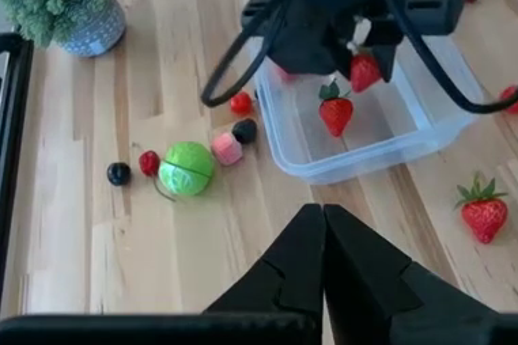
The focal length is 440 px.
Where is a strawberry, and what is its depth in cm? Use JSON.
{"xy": [335, 107], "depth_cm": 41.0}
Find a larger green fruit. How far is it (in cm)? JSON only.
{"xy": [186, 166], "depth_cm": 40.4}
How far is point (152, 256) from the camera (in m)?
0.404
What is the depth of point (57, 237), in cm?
44.2
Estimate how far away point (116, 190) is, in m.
0.452
